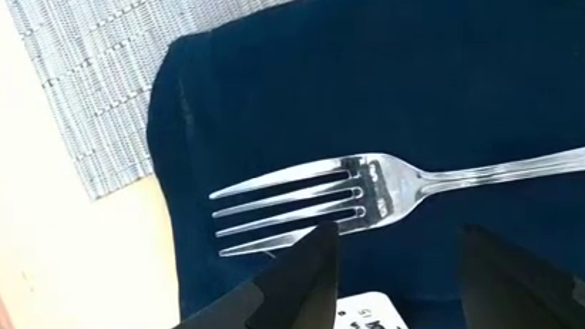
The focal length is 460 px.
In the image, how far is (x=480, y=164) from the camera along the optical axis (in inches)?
5.98

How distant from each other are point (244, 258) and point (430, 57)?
0.309 ft

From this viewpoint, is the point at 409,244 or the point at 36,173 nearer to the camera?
the point at 409,244

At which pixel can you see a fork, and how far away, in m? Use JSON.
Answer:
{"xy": [497, 175], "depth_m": 0.150}

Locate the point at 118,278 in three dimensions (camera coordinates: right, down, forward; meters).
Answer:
(-0.073, 0.049, 0.210)

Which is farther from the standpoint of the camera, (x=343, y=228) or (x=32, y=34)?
(x=32, y=34)

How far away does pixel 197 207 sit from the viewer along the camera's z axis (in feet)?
0.550

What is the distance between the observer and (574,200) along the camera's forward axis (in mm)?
144

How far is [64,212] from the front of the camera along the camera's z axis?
21.4 cm

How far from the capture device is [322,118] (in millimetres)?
164

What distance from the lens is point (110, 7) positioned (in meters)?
0.196

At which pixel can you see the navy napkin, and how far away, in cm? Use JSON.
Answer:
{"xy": [540, 47], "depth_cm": 14.2}

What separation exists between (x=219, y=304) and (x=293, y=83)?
0.349 feet

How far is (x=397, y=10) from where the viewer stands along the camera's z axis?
0.499 feet

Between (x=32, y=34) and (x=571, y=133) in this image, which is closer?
(x=571, y=133)

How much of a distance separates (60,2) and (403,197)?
160 millimetres

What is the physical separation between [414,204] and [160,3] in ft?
0.412

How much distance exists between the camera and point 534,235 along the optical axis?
0.148 meters

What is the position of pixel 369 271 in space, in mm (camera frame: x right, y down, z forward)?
(28, 39, 165)
